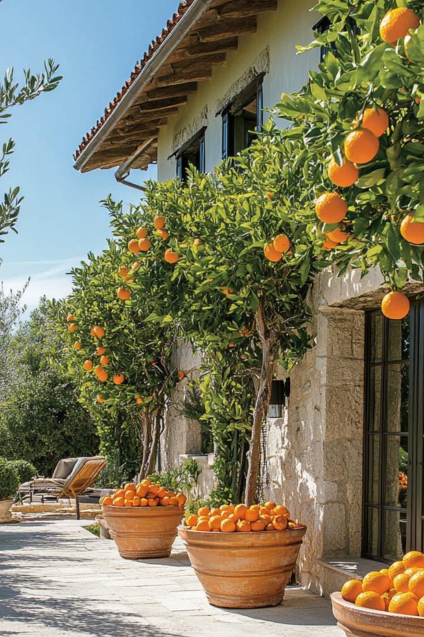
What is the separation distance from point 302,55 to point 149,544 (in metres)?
5.12

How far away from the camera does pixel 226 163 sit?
7475 millimetres

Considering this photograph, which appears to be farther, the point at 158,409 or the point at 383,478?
the point at 158,409

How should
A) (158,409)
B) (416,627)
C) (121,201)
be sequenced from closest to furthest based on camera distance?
1. (416,627)
2. (121,201)
3. (158,409)

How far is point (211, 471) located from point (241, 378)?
1916mm

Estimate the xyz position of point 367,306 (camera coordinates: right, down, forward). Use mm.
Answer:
(1203, -94, 6628)

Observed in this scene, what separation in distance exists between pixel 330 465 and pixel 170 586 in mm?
1859

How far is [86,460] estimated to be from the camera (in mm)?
14645

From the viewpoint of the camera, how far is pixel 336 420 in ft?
22.0

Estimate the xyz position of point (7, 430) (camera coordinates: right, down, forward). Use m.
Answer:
(-4.60, 2.52, 18.93)

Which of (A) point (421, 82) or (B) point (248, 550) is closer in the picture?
(A) point (421, 82)

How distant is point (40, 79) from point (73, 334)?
681cm

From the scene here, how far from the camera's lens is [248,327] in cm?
714

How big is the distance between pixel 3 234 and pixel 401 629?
2.58 metres

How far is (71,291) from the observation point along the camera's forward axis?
36.4 ft

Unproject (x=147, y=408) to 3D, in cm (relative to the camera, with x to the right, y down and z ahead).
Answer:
(-82, 115, 1081)

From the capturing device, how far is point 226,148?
380 inches

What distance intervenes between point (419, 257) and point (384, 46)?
733 mm

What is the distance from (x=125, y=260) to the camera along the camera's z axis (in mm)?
9886

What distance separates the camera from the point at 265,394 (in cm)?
698

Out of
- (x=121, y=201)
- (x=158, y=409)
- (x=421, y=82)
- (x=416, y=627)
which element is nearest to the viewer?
(x=421, y=82)

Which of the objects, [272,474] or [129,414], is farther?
[129,414]

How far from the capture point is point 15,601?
661 centimetres
